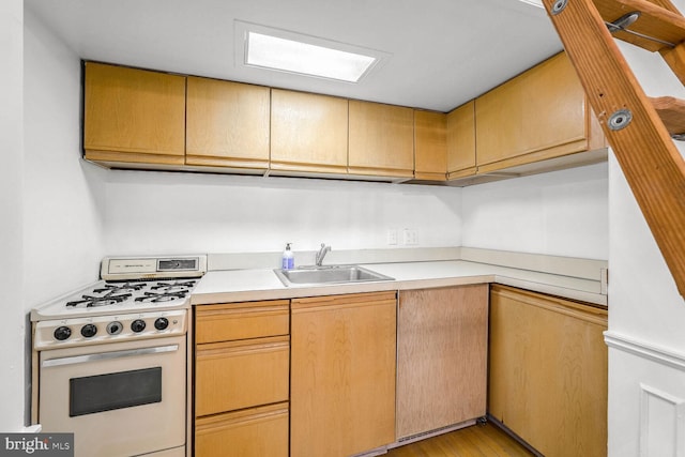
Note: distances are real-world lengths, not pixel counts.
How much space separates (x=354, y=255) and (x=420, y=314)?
0.71 metres

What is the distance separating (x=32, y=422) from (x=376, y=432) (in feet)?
4.86

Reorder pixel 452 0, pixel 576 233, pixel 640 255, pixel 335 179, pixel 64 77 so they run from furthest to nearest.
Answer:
pixel 335 179
pixel 576 233
pixel 64 77
pixel 452 0
pixel 640 255

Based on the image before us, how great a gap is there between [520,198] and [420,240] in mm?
777

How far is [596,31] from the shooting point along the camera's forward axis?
1.77 ft

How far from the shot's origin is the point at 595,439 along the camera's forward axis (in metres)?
1.26

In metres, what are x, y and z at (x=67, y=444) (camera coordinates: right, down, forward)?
(-0.72, 0.57, 0.76)

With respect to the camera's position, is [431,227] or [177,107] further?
[431,227]

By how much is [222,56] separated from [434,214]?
187cm

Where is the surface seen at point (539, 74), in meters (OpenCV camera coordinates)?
(1.04, -0.81, 1.53)

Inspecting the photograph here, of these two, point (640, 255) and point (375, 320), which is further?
point (375, 320)

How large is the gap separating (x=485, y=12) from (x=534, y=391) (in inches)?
71.6

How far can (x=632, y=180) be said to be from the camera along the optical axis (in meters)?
0.51

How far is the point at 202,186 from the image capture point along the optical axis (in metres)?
1.92

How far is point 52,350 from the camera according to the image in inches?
44.6

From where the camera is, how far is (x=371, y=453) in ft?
5.24

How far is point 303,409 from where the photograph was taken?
56.7 inches

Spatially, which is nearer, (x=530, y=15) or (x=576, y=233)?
(x=530, y=15)

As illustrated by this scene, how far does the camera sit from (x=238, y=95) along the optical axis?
5.64 ft

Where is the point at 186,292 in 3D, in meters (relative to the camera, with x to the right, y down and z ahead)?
(-0.77, 0.32, 1.43)

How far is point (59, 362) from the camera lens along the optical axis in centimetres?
113

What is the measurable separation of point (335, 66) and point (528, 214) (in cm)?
157

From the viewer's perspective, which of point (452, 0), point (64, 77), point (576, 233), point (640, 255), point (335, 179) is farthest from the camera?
point (335, 179)
